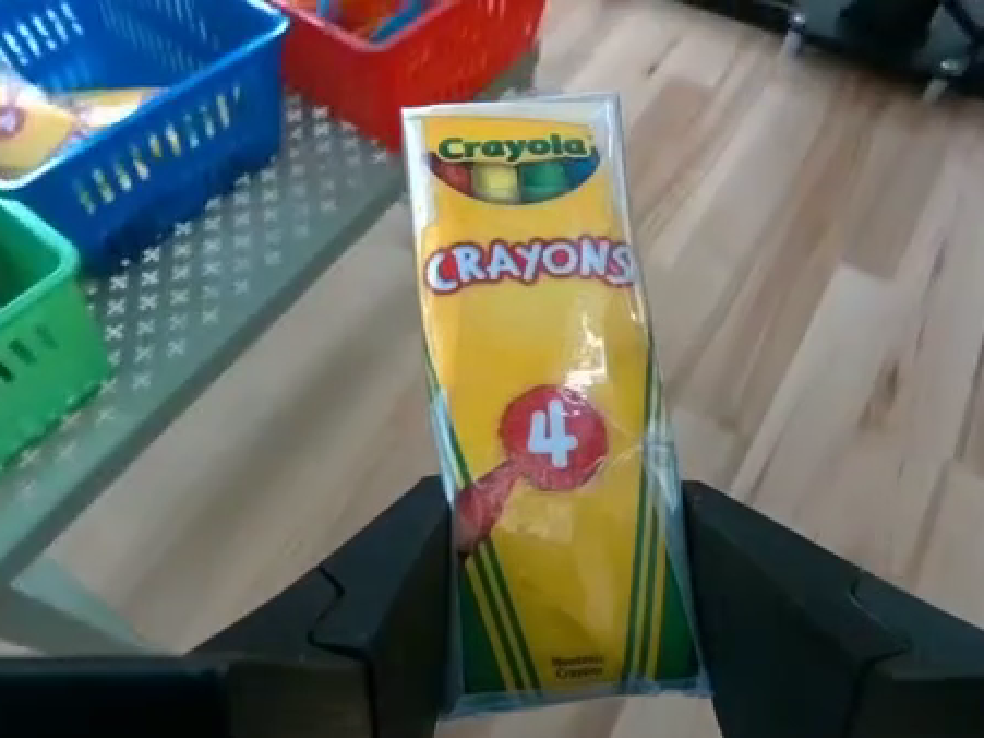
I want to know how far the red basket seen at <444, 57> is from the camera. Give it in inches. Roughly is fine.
11 in

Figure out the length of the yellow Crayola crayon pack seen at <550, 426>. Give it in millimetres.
90 mm

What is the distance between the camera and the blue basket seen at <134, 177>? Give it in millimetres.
238 mm

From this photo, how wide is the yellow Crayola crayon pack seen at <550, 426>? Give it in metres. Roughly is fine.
0.03 m

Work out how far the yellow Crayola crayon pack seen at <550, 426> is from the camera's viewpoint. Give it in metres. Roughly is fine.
0.10 m

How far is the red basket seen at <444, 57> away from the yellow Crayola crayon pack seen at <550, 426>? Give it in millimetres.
221 mm

